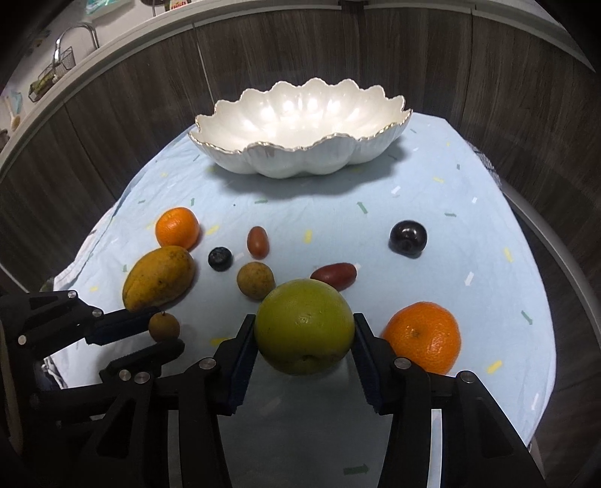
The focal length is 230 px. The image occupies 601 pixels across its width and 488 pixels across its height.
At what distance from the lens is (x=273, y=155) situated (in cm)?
18.1

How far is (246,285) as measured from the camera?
152 mm

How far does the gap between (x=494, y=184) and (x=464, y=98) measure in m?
0.241

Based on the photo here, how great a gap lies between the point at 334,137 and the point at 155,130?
1.829 ft

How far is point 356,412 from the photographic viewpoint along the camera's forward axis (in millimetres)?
109

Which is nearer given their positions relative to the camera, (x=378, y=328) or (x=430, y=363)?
(x=430, y=363)

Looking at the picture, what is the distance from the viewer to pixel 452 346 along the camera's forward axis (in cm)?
9.3

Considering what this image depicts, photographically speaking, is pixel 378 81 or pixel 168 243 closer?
pixel 168 243

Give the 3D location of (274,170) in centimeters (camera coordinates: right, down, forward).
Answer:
(-2.7, -8.2, 20.4)

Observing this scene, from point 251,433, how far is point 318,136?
1.134 ft

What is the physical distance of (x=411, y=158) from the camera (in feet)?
0.834

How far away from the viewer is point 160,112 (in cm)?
41.6

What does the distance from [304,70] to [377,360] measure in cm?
68.2

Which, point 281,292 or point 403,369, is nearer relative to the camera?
point 403,369

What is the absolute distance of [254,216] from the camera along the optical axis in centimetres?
21.7

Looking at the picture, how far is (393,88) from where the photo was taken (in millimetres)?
444

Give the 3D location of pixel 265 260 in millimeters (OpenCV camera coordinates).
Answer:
(-31, 1, 183)

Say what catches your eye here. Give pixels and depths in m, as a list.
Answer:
- dark plum (408,237): 0.158 m
- blueberry (220,258): 0.178 m
- large green round fruit (305,330): 0.089 m
- light blue cloth (376,210): 0.204 m
- white scalloped bowl (301,161): 0.192 m
